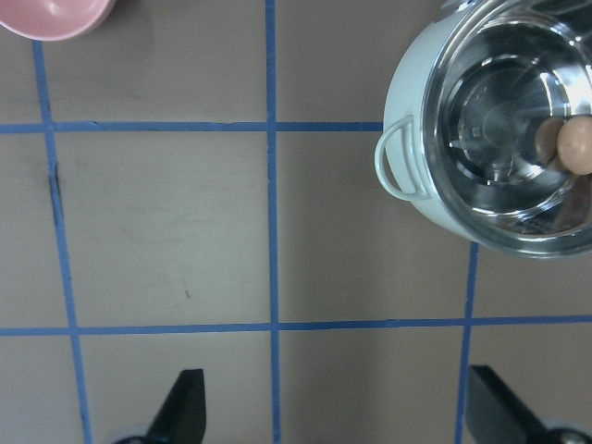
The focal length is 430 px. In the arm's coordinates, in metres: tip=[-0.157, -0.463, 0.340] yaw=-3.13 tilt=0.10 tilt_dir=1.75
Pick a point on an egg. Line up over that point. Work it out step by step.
Egg: at (574, 138)
Spot straight below the gripper: (304, 214)
Gap right in the picture ≈ 0.271 m
Gap up in the picture ≈ 0.083 m
Picture right, in the arm's axes = (cos(yaw), sin(yaw)) = (cos(-3.13), sin(-3.13)) = (-1.000, -0.012)
Picture up, in the arm's axes = (-sin(yaw), cos(yaw)) = (0.012, -1.000)
Move = gap right × picture right + gap up × picture up = 0.271 × (-1.000, -0.012) + 0.083 × (0.012, -1.000) = (-0.270, -0.086) m
New position = tip + move = (-0.157, -0.463) + (-0.270, -0.086) = (-0.427, -0.549) m
Distance to move = √((-0.270)² + (-0.086)²) = 0.283 m
Lined up before moving (within 0.02 m)? 0.283 ≥ 0.02, so no
